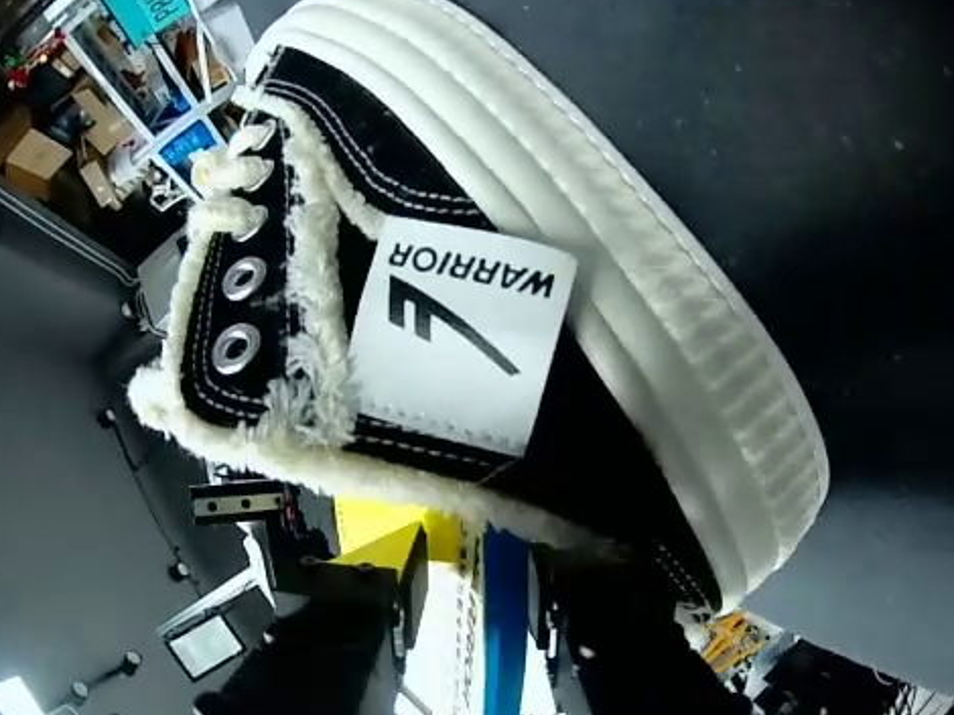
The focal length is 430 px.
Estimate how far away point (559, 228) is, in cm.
7.3
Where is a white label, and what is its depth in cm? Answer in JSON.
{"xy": [461, 315], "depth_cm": 6.9}
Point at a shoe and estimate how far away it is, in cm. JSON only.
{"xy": [672, 453], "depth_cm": 6.9}
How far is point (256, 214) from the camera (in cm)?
9.2
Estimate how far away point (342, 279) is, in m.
0.083
